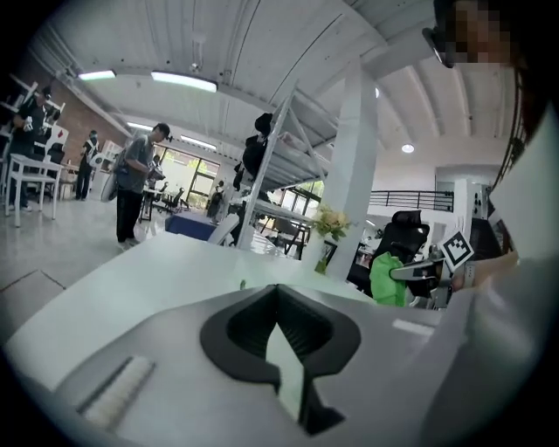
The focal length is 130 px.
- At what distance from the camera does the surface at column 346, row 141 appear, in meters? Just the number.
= 0.762
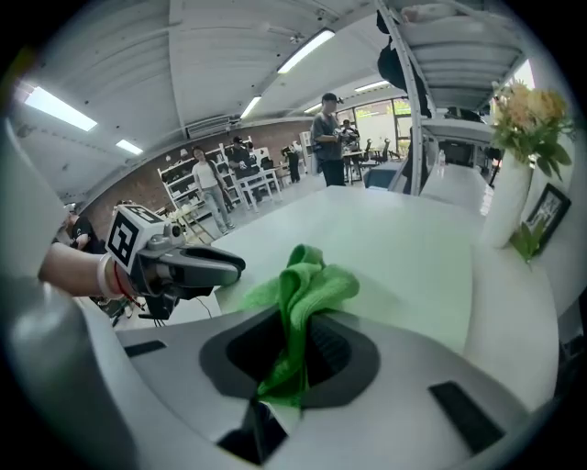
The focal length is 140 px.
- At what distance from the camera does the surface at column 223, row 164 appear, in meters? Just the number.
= 3.703
